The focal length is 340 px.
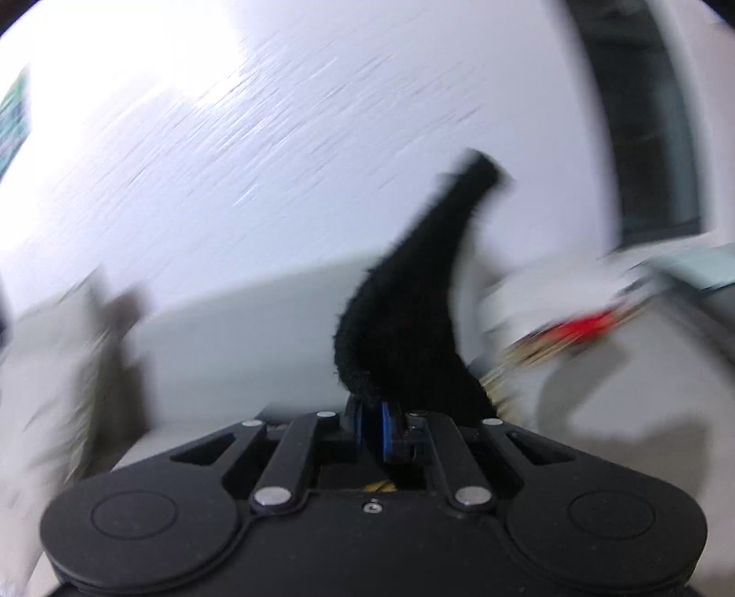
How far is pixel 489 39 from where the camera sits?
529 millimetres

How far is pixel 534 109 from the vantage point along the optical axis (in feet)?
1.912

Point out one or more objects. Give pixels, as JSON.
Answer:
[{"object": "dark window", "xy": [653, 138]}]

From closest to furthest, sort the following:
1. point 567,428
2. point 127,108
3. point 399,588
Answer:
point 399,588 < point 567,428 < point 127,108

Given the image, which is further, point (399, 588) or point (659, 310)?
point (659, 310)

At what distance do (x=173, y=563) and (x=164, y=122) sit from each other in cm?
93.2

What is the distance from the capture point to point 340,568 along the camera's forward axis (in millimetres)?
39

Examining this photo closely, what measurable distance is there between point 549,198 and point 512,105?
216 millimetres

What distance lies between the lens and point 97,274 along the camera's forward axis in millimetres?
806

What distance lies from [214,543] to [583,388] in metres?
0.464

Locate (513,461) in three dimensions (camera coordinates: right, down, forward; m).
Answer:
(0.031, 0.032, 0.067)

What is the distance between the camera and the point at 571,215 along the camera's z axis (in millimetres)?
655

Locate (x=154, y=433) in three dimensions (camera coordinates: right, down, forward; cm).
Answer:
(-55.7, 30.1, 70.2)

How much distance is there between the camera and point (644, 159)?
631 millimetres

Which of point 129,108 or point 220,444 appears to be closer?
point 220,444

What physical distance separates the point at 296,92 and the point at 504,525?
2.550ft

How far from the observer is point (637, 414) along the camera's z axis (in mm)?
304

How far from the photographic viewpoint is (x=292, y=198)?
70.2 centimetres
